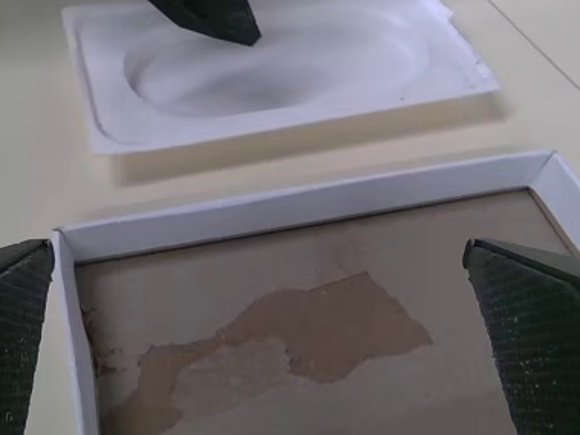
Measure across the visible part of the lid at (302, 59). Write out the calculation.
Physical size ≈ 17.6 cm
Opposite edges: (79, 82), (468, 43)
Apparent size = √((468 - 79)² + (82 - 43)²) = 391 px
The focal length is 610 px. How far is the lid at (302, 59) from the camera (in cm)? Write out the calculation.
Depth = focal length · physical size / apparent size = 610 · 17.6 / 391 = 27.5 cm
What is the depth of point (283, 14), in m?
0.29
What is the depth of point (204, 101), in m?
0.25
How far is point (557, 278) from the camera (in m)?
0.08
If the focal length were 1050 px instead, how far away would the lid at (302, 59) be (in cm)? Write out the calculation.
Depth = focal length · physical size / apparent size = 1050 · 17.6 / 391 = 47.3 cm
